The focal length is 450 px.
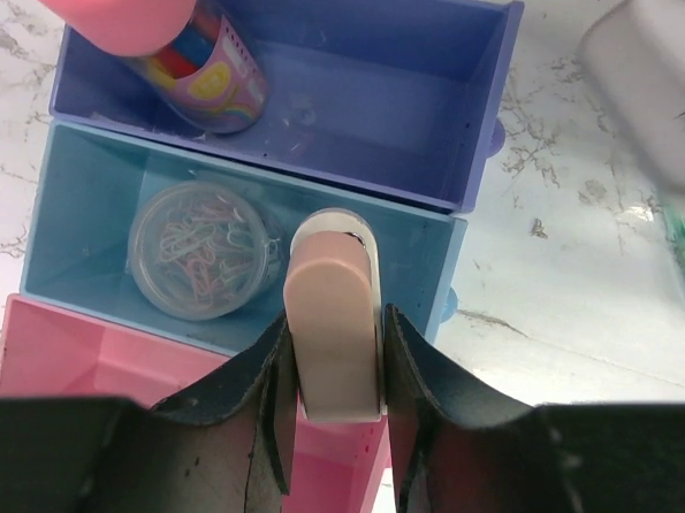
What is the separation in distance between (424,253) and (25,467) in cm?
20.3

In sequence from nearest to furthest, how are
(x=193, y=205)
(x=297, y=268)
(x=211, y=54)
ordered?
(x=297, y=268), (x=211, y=54), (x=193, y=205)

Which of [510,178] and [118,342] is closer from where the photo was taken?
[510,178]

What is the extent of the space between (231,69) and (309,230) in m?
0.09

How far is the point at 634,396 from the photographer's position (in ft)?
0.76

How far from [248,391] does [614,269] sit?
21.5 cm

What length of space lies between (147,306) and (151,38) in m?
0.12

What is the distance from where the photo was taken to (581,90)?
22.2 cm

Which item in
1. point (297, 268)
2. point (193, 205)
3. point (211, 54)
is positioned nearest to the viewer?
point (297, 268)

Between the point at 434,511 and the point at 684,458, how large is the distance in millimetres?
46

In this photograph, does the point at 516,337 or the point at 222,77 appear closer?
the point at 222,77

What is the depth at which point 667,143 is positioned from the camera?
0.240 feet

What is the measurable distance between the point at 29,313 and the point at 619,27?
22.8cm

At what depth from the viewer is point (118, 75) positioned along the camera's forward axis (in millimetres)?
201

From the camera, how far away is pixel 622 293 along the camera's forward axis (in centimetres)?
22.7

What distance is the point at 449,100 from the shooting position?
0.23 meters

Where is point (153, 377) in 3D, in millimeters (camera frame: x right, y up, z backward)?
(-107, -69, -257)

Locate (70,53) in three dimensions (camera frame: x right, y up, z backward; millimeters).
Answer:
(-104, 78, -173)

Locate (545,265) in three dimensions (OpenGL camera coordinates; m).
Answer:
(0.105, -0.005, -0.231)

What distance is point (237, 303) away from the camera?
19.8cm

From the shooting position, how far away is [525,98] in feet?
0.74

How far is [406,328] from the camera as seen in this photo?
0.12m
